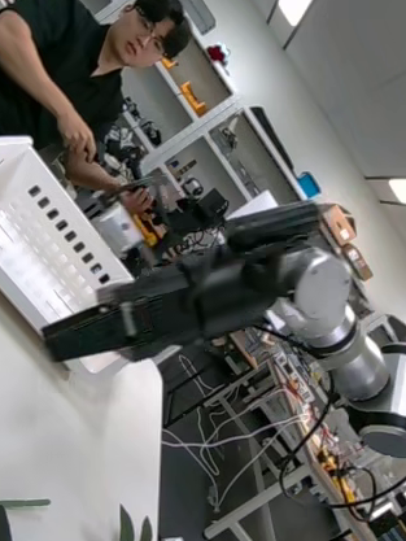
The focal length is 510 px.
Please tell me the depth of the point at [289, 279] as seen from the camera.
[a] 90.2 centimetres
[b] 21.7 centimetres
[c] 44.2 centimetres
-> [c] 44.2 centimetres
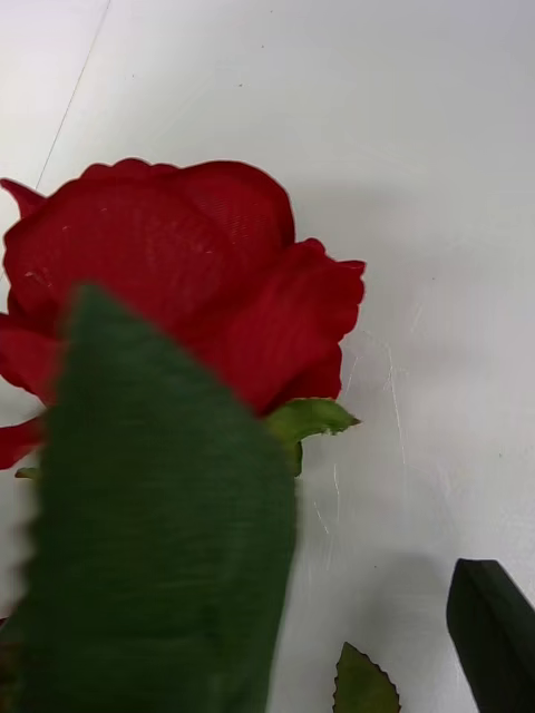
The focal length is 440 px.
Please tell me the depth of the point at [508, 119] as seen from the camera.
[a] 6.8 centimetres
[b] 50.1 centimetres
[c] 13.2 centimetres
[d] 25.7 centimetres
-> [c] 13.2 centimetres
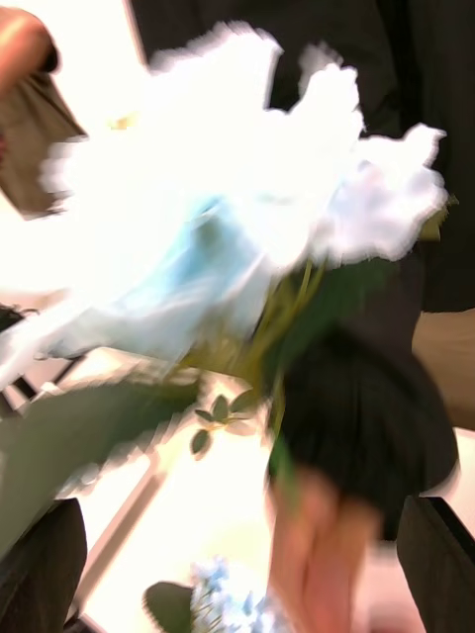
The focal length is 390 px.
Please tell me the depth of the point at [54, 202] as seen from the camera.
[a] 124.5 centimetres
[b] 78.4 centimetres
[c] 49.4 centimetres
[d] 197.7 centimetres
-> [a] 124.5 centimetres
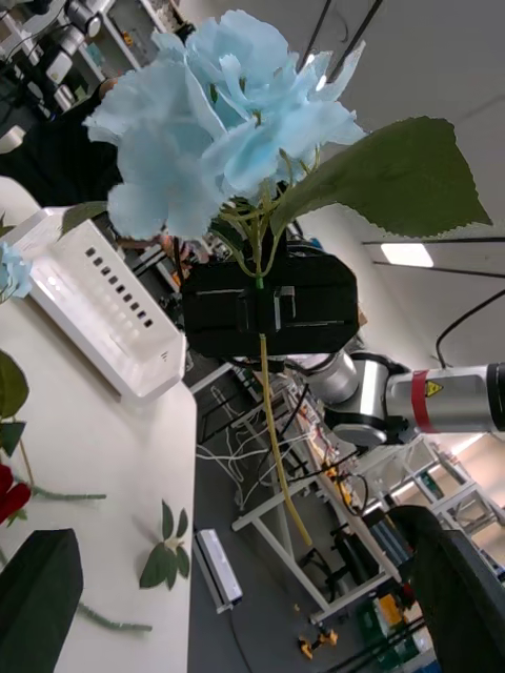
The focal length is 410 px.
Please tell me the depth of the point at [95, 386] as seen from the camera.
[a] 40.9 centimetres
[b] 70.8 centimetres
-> [b] 70.8 centimetres
